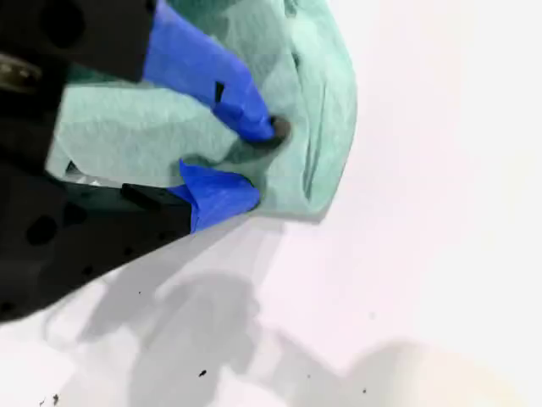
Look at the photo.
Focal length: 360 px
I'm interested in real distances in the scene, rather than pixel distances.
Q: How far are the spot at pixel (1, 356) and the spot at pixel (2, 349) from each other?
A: 0.004 m.
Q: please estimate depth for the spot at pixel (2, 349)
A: 0.224 m.
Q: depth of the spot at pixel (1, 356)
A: 0.223 m.
